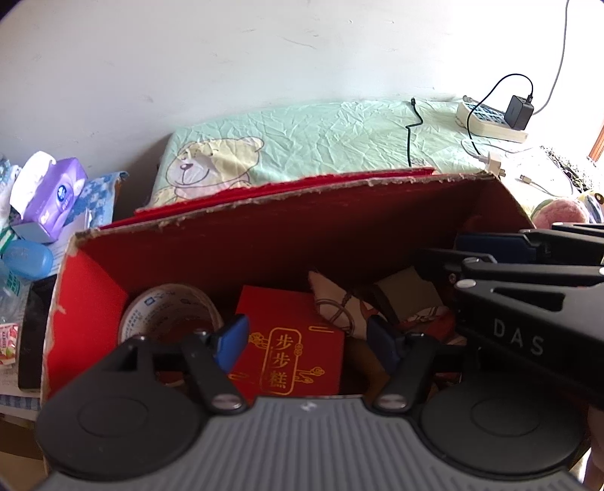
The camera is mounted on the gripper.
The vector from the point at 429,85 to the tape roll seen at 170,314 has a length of 64.4 centimetres.
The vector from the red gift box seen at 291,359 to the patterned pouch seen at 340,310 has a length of 4.7 centimetres.
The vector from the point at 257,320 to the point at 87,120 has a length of 52.9 centimetres.
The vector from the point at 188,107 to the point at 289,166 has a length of 25.7 centimetres.
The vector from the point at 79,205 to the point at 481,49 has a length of 88.8 centimetres.
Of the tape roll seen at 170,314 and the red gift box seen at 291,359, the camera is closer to the red gift box.
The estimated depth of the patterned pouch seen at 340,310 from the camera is 18.8 centimetres.
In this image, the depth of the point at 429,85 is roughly 51.1 centimetres.
